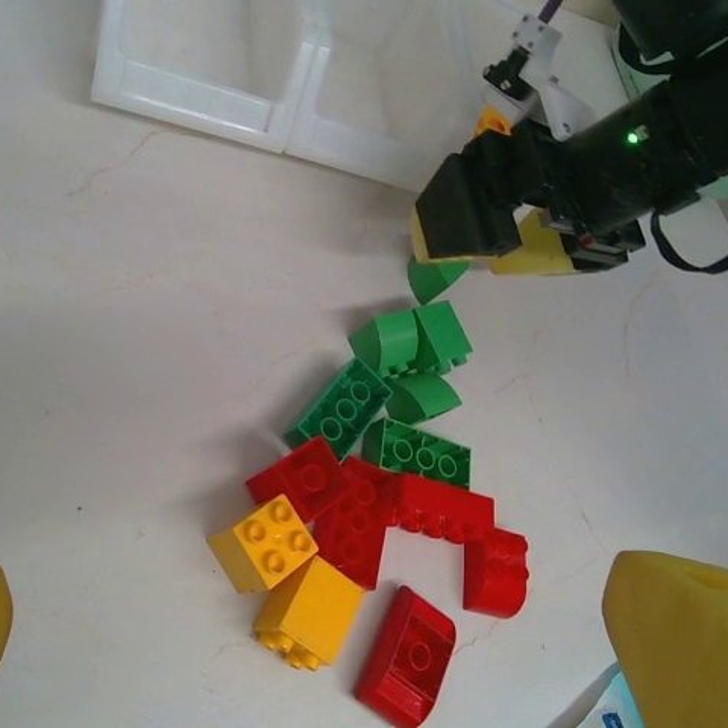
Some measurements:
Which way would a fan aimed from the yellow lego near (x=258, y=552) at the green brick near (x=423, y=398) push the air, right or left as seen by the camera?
right
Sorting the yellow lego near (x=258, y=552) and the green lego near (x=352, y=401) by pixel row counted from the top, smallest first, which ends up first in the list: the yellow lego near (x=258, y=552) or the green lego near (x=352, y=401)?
the green lego
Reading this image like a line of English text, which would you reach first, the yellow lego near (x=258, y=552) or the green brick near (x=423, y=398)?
the yellow lego
